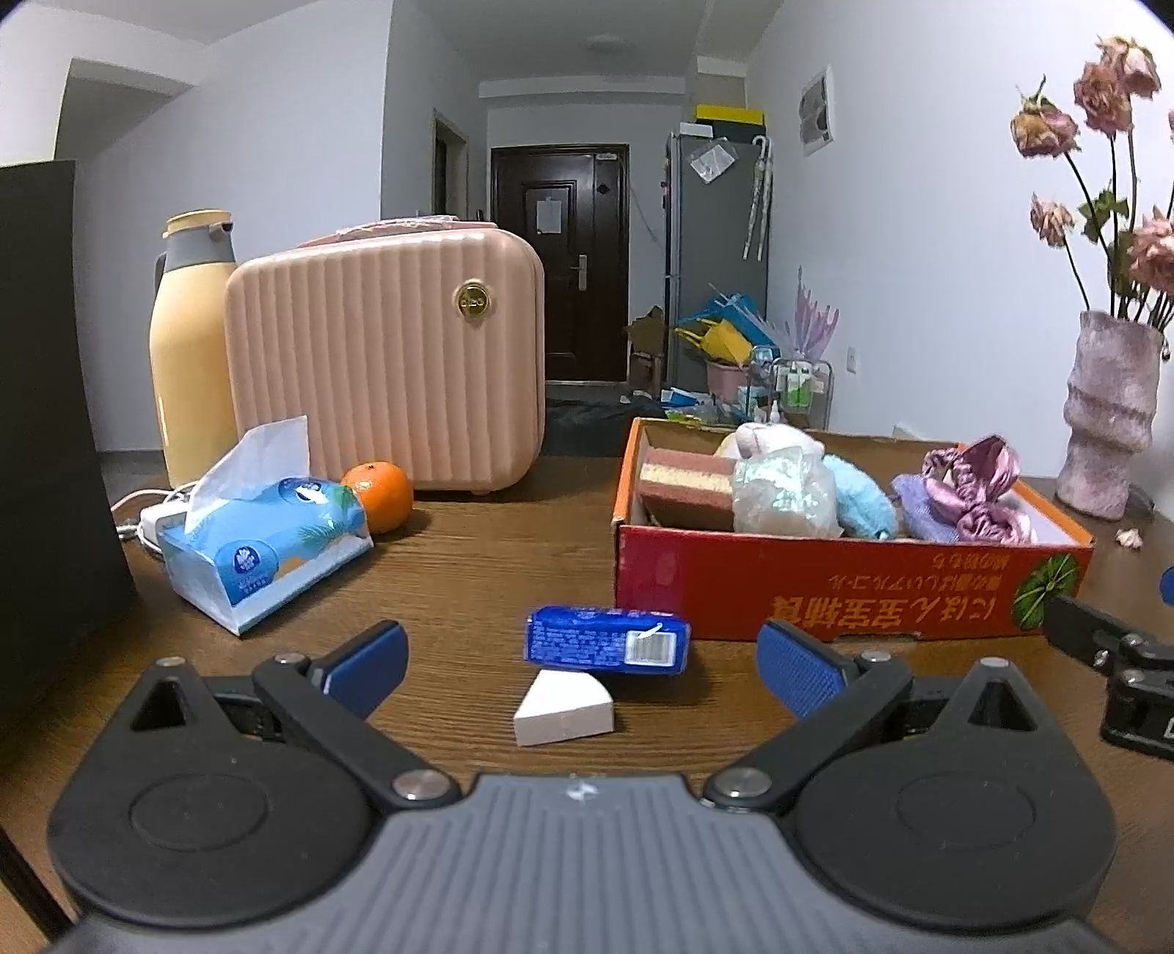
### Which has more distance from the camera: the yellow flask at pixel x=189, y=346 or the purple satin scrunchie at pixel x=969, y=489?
The yellow flask.

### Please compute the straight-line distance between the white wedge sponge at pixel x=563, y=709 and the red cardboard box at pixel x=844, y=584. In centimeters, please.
Approx. 16.6 cm.

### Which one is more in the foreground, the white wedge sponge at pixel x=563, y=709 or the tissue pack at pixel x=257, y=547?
The white wedge sponge.

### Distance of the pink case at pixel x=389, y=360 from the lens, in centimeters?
Approx. 44.0 cm.

